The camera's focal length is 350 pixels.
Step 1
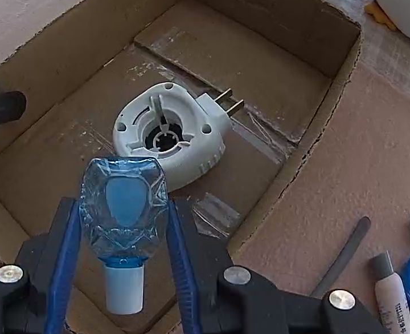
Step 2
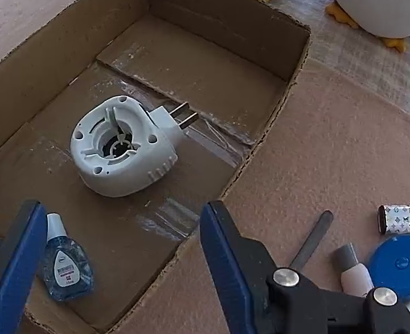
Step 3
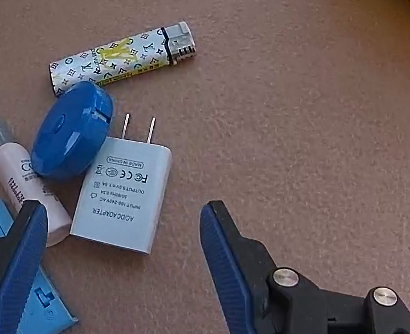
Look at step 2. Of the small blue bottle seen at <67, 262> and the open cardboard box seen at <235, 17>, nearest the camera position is the small blue bottle.
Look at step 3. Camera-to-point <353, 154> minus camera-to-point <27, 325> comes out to 39mm.
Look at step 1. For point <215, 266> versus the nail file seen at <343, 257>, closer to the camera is point <215, 266>.
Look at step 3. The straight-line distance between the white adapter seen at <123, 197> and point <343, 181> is 109mm.
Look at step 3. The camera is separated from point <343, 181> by 172mm.
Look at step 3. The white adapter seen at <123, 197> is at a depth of 143mm.
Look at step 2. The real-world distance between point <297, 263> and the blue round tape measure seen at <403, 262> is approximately 79mm.
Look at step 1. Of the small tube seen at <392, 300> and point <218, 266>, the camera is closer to point <218, 266>.
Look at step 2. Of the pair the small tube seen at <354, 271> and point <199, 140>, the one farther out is point <199, 140>.
